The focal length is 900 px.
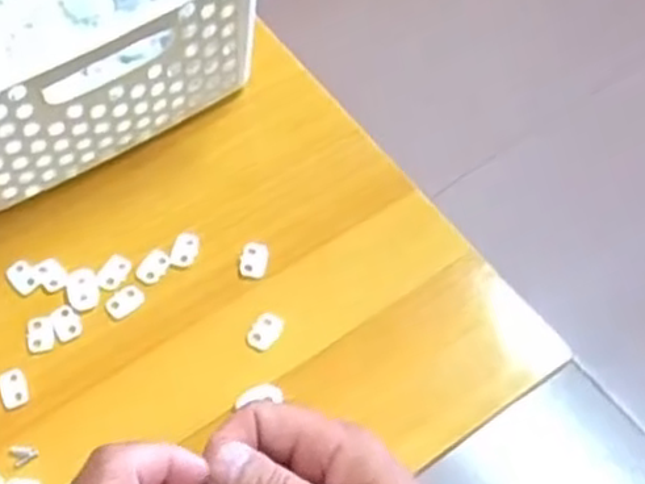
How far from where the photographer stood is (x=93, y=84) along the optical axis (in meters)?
0.431

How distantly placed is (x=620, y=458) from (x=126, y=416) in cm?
66.5

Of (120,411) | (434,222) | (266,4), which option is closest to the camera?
(120,411)

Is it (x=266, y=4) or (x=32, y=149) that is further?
(x=266, y=4)

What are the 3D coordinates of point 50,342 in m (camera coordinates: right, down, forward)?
(-0.137, 0.051, 0.445)

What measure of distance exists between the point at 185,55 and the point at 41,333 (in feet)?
0.520

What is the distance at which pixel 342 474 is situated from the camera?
35.0cm

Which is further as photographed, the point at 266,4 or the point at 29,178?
the point at 266,4

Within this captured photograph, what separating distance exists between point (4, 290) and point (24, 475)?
3.91 inches

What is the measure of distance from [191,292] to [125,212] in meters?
0.062

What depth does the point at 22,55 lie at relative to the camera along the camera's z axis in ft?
1.681

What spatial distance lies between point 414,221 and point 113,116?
16.5 centimetres

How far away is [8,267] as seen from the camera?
46.4 centimetres

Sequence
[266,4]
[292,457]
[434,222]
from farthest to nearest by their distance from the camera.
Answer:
[266,4] > [434,222] > [292,457]

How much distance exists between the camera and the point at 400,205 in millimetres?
481

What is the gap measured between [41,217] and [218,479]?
20.5 cm

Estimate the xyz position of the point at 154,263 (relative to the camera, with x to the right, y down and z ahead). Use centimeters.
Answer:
(-8.8, 1.1, 46.7)

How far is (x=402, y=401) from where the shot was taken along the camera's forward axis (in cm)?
47.7

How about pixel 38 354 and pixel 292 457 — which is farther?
pixel 38 354

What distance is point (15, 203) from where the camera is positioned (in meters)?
0.471

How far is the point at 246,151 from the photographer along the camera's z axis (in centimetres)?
50.5

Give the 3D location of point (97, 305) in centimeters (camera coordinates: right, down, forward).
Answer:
(-11.5, 3.3, 45.5)

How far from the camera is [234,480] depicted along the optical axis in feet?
1.124
